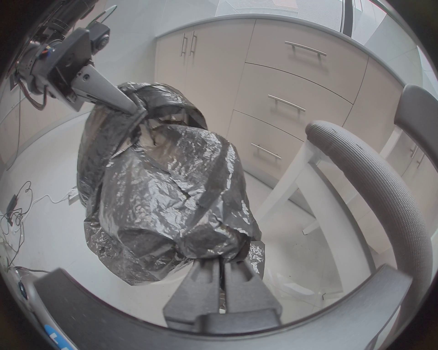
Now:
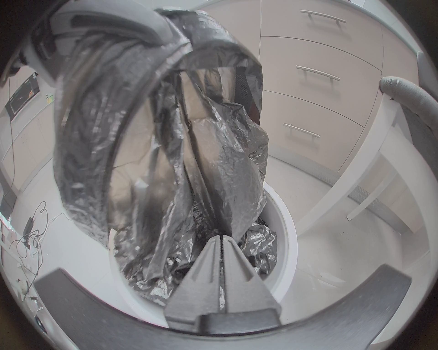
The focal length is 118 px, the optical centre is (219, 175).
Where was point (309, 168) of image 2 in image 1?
[273, 184]
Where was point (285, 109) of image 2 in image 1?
[255, 131]
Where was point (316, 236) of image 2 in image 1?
[267, 244]
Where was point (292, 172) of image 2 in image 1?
[257, 186]
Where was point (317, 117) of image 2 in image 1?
[282, 142]
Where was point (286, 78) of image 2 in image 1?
[260, 105]
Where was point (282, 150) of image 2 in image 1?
[250, 165]
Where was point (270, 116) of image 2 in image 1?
[242, 135]
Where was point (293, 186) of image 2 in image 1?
[255, 198]
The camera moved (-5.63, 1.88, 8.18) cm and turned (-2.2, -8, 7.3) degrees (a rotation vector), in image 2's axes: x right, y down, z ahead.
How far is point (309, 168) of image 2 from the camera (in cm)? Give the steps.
Match in image 1: (273, 184)
Lens distortion: too large to triangulate
Depth by eye: about 50.3 cm
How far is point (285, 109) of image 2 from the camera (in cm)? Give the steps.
Match in image 1: (255, 131)
Lens distortion: too large to triangulate
Depth by eye: about 39.8 cm
